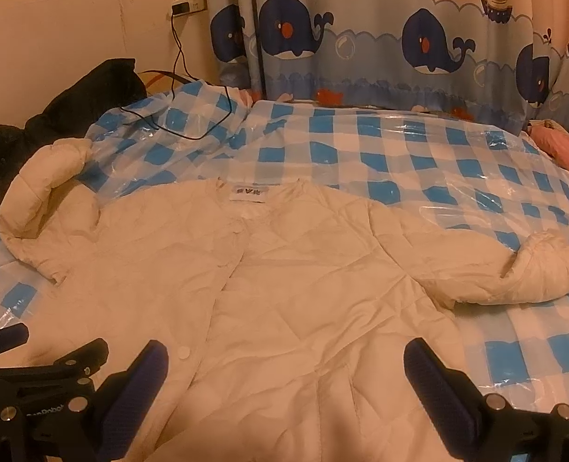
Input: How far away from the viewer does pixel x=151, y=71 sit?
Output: Approximately 31.2 in.
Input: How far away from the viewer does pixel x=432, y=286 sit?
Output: Approximately 12.0 in.
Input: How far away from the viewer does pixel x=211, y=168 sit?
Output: Approximately 22.4 in.
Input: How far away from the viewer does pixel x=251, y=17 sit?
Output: Approximately 28.0 in.
